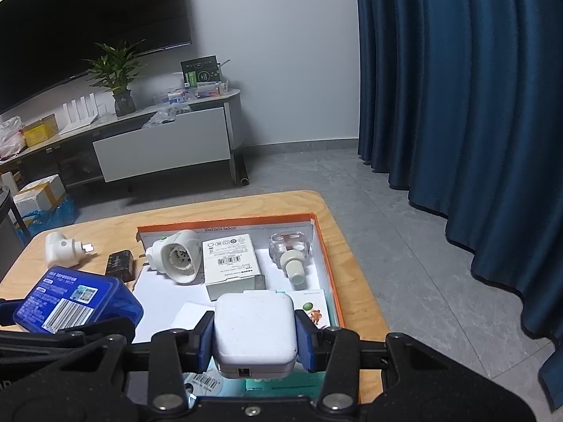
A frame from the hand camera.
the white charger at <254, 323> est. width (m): 0.03
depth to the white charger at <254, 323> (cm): 12
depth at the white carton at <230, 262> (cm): 31
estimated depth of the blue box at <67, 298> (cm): 16
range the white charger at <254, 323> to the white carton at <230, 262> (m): 0.19
